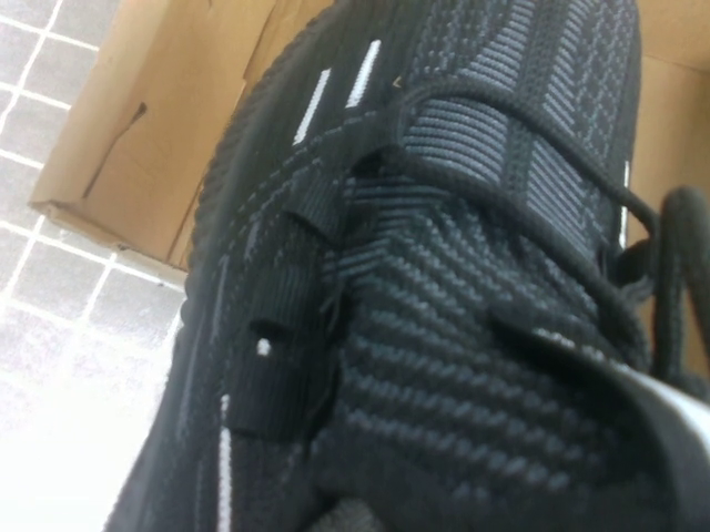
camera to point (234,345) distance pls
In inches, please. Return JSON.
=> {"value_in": 4.1}
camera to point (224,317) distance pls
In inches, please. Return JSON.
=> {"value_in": 4.4}
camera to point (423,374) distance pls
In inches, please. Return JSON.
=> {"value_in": 3.1}
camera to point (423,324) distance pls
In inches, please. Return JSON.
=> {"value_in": 3.4}
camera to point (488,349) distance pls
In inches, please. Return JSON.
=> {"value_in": 3.1}
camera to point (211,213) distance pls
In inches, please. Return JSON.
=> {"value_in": 5.3}
